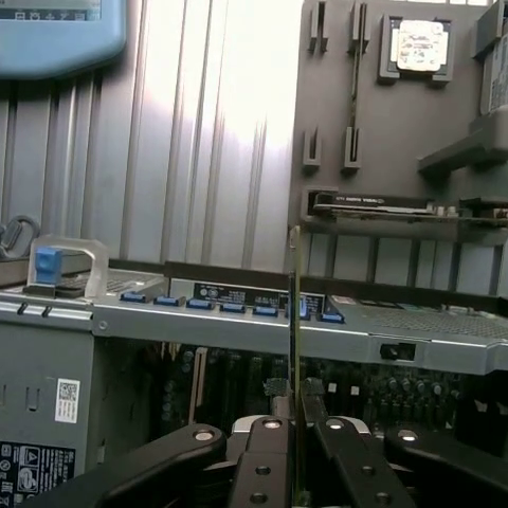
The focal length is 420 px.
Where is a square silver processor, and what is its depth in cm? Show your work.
Pixel: (420, 41)
Edge pixels: (392, 46), (447, 46)
Span in pixels = 447 - 392 = 55 px
Physical span ≈ 4.9 cm
Depth = focal length * physical span / span in pixels = 420 * 4.9 / 55 = 37.4 cm
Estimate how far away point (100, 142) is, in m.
0.392
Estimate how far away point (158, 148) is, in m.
0.392
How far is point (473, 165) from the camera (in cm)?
38.4
